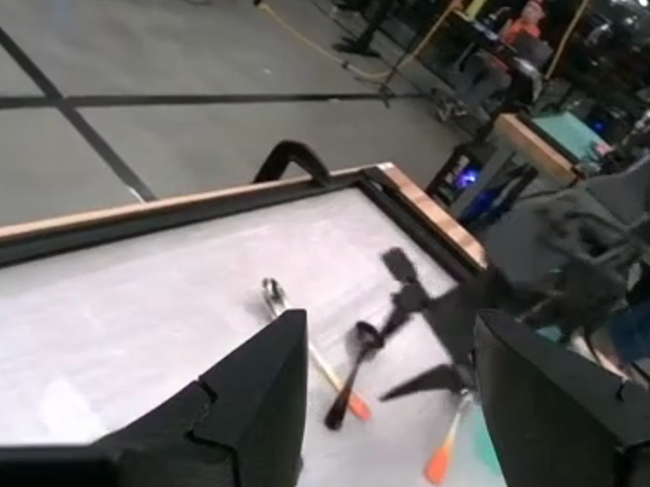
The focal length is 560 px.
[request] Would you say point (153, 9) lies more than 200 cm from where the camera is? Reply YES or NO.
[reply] YES.
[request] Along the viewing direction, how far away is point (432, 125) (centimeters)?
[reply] 454.5 cm.
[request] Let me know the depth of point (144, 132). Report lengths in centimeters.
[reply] 232.0 cm.
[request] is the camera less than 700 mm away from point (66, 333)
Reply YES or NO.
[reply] YES.
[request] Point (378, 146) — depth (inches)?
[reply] 141.0 in.
